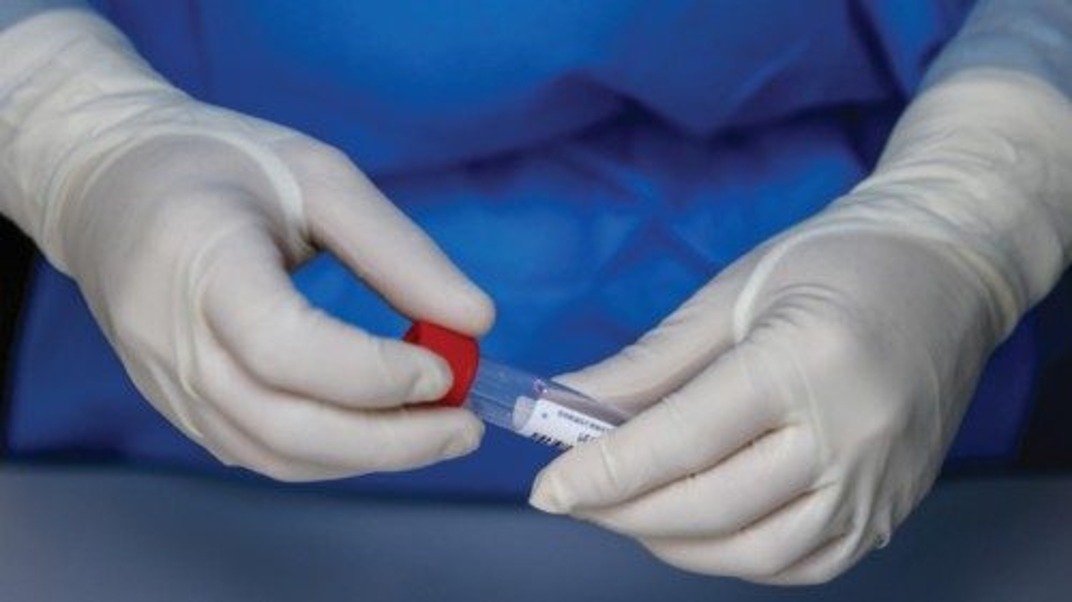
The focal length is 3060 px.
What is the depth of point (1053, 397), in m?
1.13
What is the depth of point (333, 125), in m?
1.05
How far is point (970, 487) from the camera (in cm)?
104.5
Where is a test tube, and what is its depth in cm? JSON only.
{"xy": [515, 395], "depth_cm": 89.4}
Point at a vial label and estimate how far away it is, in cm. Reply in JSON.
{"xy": [560, 425], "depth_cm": 89.8}
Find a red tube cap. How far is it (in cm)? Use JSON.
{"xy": [453, 356], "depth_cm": 87.8}
